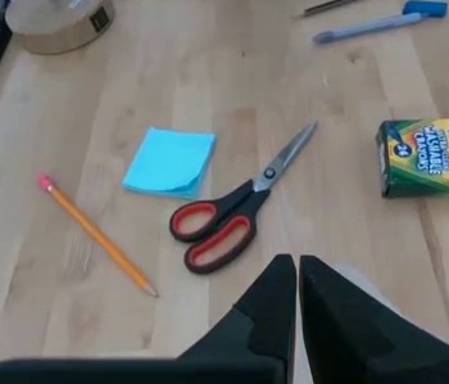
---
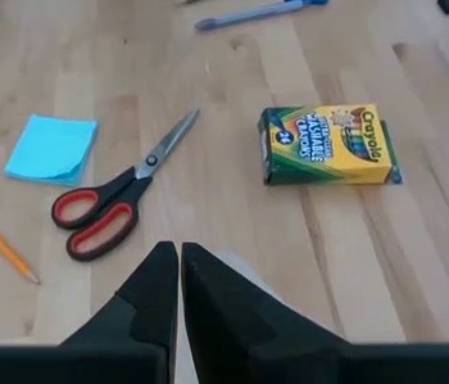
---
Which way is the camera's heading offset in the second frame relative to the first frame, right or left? Right
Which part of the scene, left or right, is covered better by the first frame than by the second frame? Left
